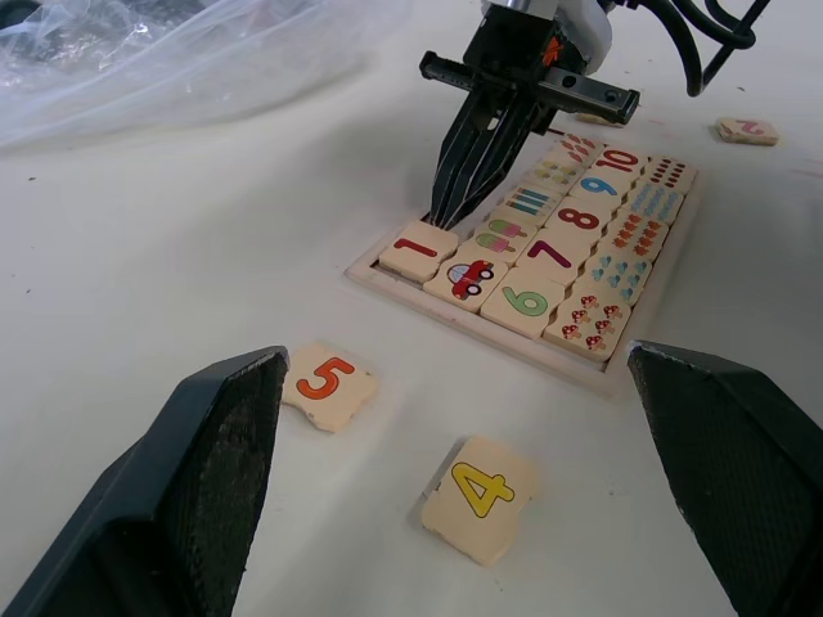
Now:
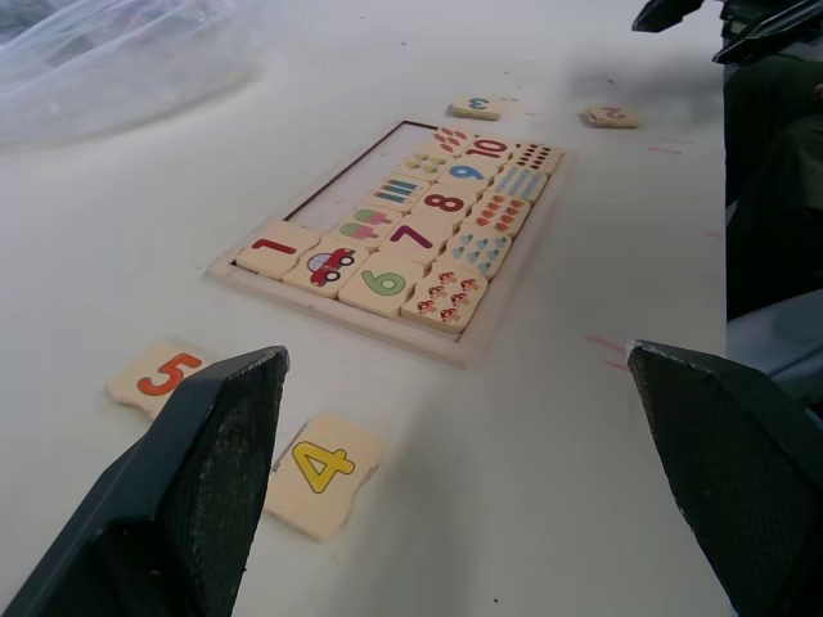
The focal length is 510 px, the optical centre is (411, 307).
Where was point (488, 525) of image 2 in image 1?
[649, 570]
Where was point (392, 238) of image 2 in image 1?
[530, 253]
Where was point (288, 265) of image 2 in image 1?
[429, 273]
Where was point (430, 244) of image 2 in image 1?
[568, 264]
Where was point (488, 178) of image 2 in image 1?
[621, 194]
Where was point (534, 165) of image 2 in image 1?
[668, 182]
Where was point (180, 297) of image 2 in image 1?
[325, 298]
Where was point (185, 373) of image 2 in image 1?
[341, 379]
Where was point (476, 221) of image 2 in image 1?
[613, 242]
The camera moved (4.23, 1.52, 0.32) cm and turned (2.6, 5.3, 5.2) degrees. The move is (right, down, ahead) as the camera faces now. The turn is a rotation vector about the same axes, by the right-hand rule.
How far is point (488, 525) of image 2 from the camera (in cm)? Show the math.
Match in image 1: (649, 570)
Lens distortion: small
Corrected for the turn = (649, 570) rotated by (-2.6, -5.3, -5.2) degrees = (622, 568)
Disparity in x = 622 - 488 = 134 px
Pixels from centre = 622 - 411 = 211 px
Depth = (focal length * move right - pixels from centre * move ahead) / disparity = (510 * 4.23 - 211 * 0.32) / 134 = (2157.3 - 67.52) / 134 = 2089.78 / 134 = 15.6 cm
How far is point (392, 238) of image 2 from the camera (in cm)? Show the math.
Match in image 1: (530, 253)
Lens distortion: small
Corrected for the turn = (530, 253) rotated by (-2.6, -5.3, -5.2) degrees = (477, 269)
Disparity in x = 477 - 392 = 85 px
Pixels from centre = 477 - 411 = 66 px
Depth = (focal length * move right - pixels from centre * move ahead) / disparity = (510 * 4.23 - 66 * 0.32) / 85 = (2157.3 - 21.12) / 85 = 2136.18 / 85 = 25.1 cm
